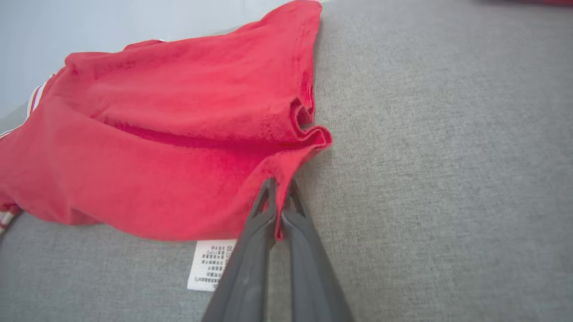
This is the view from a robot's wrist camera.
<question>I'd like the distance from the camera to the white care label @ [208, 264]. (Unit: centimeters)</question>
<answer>about 11.8 cm</answer>
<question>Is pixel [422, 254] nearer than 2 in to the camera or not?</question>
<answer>no</answer>
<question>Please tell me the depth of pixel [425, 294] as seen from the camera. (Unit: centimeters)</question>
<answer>about 9.2 cm</answer>
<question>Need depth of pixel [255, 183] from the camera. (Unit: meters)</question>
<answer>about 0.119 m</answer>
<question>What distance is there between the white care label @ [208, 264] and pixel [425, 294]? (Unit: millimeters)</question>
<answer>about 105 mm</answer>
